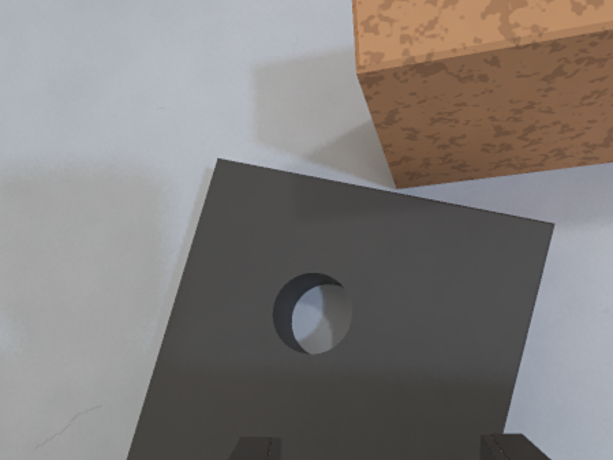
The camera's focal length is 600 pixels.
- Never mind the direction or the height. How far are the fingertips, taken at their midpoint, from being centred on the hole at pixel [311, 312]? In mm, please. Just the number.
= 36
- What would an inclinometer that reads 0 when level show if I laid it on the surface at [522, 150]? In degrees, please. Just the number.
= 90
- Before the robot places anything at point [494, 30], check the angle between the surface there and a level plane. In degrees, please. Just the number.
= 0
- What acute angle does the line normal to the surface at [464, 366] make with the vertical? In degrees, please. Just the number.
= 0
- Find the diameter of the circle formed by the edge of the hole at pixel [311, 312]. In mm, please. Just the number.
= 18
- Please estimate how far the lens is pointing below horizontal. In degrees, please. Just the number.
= 69
